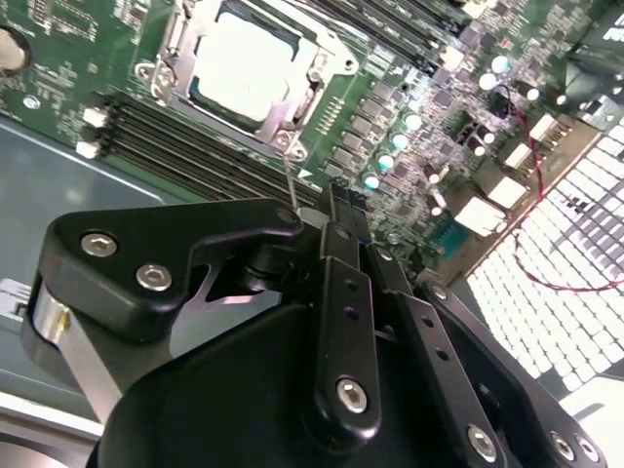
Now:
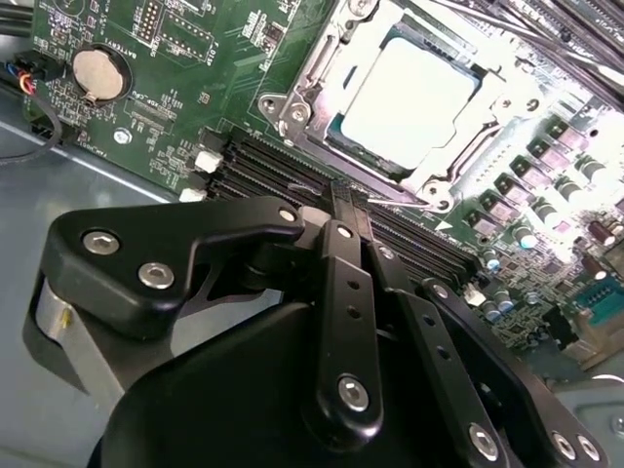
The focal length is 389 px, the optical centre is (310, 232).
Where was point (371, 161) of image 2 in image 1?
[230, 116]
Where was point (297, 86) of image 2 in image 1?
[160, 55]
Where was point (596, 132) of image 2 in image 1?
[406, 86]
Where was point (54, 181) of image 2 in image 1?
out of view
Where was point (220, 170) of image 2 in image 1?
[108, 126]
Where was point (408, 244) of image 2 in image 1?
[278, 191]
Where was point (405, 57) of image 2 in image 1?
[235, 27]
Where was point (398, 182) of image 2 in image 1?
[254, 134]
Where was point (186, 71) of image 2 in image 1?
[75, 46]
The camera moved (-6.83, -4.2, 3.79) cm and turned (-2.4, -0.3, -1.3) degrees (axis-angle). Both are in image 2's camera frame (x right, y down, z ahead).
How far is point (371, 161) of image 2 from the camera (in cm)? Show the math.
Match in image 1: (230, 116)
Lens distortion: small
Without the rotation = (230, 116) rotated by (2.4, 0.3, 1.3) degrees = (234, 96)
Parallax in x = 234 − 371 = -137 px
Pixels from centre = 234 − 310 = -76 px
Depth = (focal length × move right − pixels from centre × move ahead) ÷ parallax = (389 × (-6.83) − (-76) × 3.79) ÷ (-137) = (-2656.87 − (-288.04)) ÷ (-137) = -2368.83 ÷ (-137) = 17.3 cm
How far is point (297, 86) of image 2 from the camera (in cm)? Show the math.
Match in image 1: (160, 55)
Lens distortion: small
Without the rotation = (160, 55) rotated by (2.4, 0.3, 1.3) degrees = (164, 32)
Parallax in x = 164 − 297 = -133 px
Pixels from centre = 164 − 310 = -146 px
Depth = (focal length × move right − pixels from centre × move ahead) ÷ parallax = (389 × (-6.83) − (-146) × 3.79) ÷ (-133) = (-2656.87 − (-553.34)) ÷ (-133) = -2103.53 ÷ (-133) = 15.8 cm
